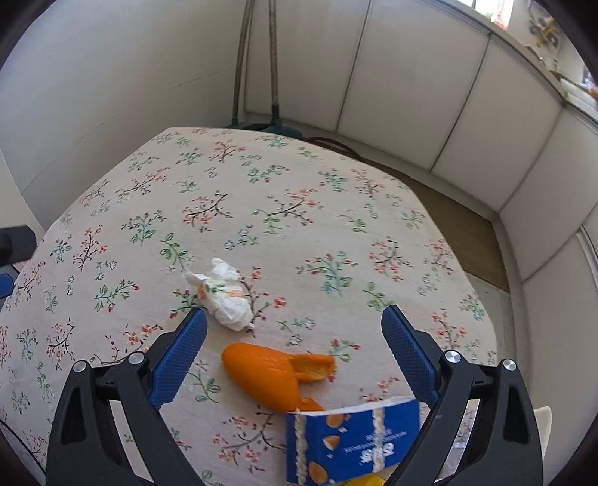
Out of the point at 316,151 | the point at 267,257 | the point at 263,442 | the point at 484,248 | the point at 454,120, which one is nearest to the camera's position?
the point at 263,442

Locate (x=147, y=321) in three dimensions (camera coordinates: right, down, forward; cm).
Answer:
(-12.5, 6.3, 15.9)

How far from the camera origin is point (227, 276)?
0.17 metres

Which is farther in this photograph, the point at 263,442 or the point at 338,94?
the point at 338,94

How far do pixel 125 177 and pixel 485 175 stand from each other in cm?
109.5

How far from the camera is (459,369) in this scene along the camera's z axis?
2.19 inches

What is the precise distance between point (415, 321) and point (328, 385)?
0.349 feet

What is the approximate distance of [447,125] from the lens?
0.59 m

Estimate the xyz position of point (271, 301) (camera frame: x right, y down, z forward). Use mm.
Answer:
(-19, 45, 189)

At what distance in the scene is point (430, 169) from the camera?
754 millimetres

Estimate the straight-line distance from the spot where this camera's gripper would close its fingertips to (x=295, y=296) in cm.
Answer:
6.5

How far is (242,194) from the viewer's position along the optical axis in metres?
0.25

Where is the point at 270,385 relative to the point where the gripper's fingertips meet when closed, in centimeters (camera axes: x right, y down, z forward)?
(-1.7, 5.4, 0.2)

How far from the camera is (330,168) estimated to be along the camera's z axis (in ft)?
0.97

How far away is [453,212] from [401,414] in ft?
2.96

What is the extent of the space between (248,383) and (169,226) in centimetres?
16.9

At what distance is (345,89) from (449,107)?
37.4 centimetres

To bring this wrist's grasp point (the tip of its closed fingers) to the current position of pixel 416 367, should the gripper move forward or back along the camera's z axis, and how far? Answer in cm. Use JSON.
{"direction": "back", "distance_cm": 5.9}

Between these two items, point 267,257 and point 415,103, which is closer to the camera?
point 267,257

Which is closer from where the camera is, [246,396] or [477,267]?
[246,396]

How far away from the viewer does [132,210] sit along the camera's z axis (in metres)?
0.22

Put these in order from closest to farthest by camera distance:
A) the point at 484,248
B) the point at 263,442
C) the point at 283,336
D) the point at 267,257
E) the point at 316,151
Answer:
the point at 263,442
the point at 283,336
the point at 267,257
the point at 316,151
the point at 484,248

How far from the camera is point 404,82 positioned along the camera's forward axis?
0.55 metres

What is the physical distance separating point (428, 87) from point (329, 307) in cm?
78.7

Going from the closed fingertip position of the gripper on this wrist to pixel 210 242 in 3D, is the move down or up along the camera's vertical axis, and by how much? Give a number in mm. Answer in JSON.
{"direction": "up", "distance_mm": 41}

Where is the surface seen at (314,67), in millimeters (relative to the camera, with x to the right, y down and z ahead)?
(68, -626, 619)

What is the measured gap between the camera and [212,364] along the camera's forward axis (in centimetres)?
15.1
